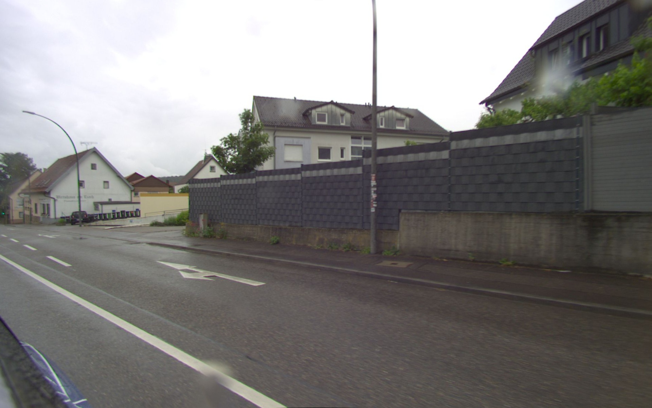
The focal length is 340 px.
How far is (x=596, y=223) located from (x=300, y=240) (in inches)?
303

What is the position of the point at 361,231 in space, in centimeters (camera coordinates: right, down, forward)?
(117, 80, 967)

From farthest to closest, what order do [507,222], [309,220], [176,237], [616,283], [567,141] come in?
1. [176,237]
2. [309,220]
3. [507,222]
4. [567,141]
5. [616,283]

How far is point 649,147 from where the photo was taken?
5.79m

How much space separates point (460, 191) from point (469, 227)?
0.84 m

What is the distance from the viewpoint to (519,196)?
709 cm

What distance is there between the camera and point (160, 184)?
55184 mm

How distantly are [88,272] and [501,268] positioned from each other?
966cm

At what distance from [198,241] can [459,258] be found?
10.9 metres

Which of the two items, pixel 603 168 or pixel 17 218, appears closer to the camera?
pixel 603 168

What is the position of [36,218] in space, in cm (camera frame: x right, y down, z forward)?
(-4358, 234, 5182)

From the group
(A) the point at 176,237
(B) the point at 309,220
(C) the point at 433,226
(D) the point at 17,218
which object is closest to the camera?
(C) the point at 433,226

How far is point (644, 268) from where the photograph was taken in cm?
574

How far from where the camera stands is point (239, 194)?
45.5ft

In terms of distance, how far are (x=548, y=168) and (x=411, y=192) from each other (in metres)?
2.98

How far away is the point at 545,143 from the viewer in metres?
6.76

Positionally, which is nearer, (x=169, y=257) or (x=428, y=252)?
(x=428, y=252)

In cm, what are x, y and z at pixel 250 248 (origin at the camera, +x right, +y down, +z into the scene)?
(-244, 155, 1174)

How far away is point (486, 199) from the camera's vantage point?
750 centimetres

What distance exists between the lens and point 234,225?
14.1 meters

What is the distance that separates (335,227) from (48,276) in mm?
7280

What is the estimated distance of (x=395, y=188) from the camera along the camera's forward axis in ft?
29.7

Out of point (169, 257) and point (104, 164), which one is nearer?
point (169, 257)
